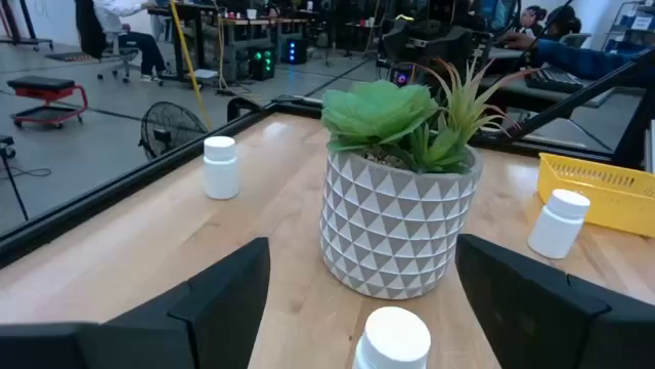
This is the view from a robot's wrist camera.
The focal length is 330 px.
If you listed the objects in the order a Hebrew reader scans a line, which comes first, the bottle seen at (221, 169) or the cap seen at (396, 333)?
the cap
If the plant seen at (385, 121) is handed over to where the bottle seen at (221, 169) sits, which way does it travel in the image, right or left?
left
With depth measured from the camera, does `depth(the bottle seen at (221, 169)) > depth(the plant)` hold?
yes
